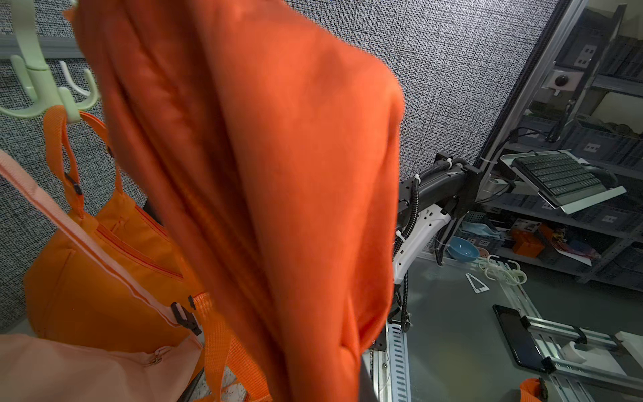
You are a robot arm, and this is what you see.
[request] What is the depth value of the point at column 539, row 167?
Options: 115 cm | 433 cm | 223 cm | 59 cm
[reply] 59 cm
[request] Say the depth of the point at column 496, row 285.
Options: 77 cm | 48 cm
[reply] 77 cm
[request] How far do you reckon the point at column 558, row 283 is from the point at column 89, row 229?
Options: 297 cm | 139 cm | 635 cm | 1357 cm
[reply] 297 cm
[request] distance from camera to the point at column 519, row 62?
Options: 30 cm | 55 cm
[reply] 55 cm
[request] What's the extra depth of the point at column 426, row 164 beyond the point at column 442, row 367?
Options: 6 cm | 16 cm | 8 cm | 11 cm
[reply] 16 cm
